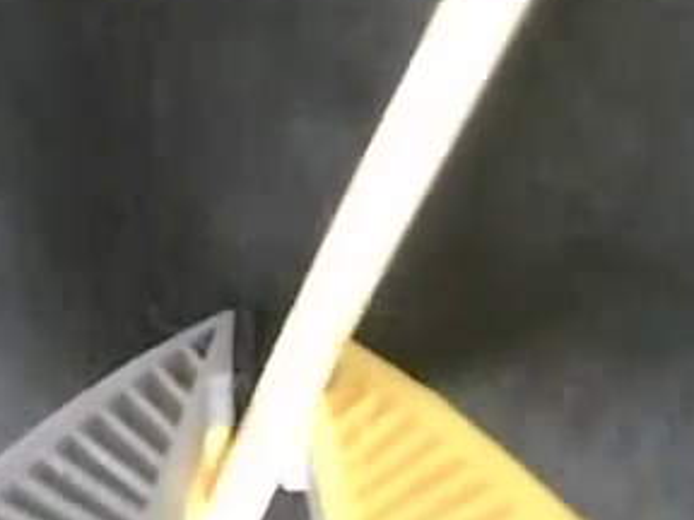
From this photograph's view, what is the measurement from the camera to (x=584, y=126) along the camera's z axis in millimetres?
109

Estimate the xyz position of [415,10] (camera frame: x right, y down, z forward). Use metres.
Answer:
(0.007, -0.024, 0.106)

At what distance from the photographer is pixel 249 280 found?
122 millimetres

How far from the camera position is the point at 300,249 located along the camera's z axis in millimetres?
119

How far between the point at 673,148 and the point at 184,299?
5.5 cm

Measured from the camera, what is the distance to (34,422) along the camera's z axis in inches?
5.24

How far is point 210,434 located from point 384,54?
4.3 centimetres

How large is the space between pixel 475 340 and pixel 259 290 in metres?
0.03

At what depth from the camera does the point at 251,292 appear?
0.401 feet

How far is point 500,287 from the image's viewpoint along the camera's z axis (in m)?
0.12

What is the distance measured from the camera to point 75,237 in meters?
0.12

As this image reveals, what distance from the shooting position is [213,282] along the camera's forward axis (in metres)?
0.12

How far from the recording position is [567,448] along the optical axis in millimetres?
127

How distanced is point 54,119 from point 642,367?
0.07 m

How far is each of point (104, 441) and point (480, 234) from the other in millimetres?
44

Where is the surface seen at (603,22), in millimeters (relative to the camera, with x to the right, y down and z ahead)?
(25, -23, 104)

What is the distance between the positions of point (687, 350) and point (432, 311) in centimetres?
2.7

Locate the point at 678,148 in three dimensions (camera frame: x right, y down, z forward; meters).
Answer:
(0.033, -0.011, 0.109)
